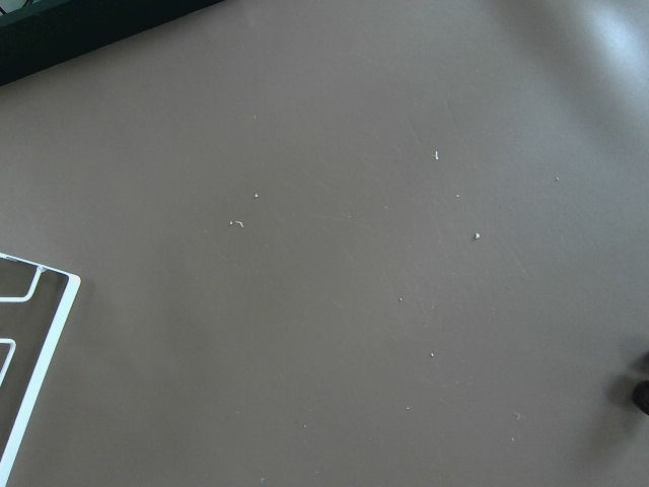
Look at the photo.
Prompt: Estimate depth: pixel [119, 128].
Response: 384 mm

Prompt: Camera-to-pixel [463, 150] range?
Response: 376 mm

Prompt: how far apart pixel [94, 423] and pixel [596, 114]
Response: 452 mm

Prompt: How far is pixel [463, 150] to pixel [515, 54]?
Response: 98 mm

Prompt: Work out how far pixel [596, 131] is from the camera's viewpoint.
Response: 377 mm

Prompt: What's the depth to pixel [515, 54]?
Response: 393 mm

